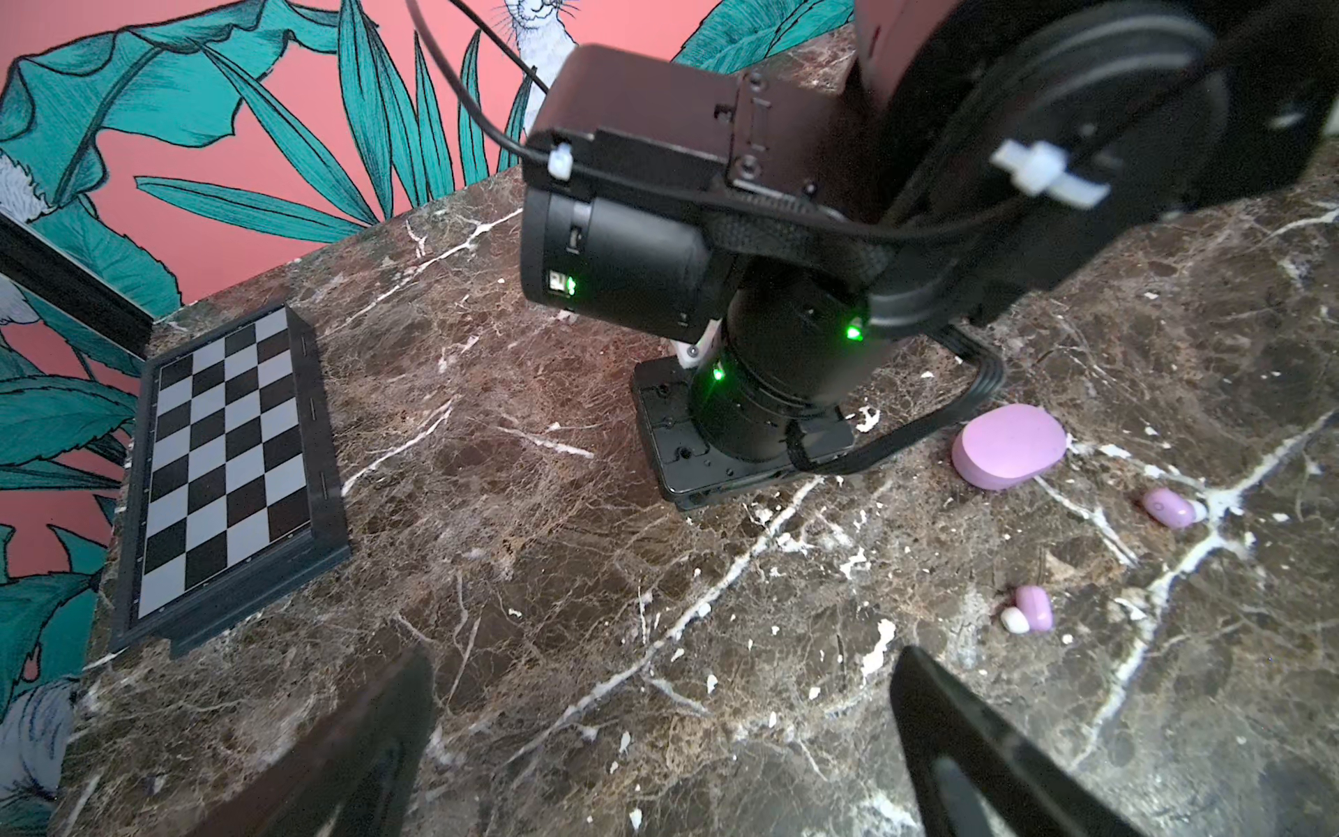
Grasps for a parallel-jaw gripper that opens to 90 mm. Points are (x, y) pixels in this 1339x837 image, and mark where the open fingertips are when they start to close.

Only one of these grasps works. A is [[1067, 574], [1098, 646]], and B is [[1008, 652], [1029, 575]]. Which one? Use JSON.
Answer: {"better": "B", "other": "misses"}

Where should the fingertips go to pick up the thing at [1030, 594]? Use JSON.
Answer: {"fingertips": [[1008, 577], [1035, 647]]}

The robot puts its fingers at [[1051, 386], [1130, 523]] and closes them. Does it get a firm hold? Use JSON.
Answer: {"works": false, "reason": "misses"}

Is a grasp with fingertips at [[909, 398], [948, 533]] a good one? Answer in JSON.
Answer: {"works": false, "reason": "misses"}

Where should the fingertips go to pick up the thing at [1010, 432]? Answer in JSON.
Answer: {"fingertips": [[965, 414], [1038, 502]]}

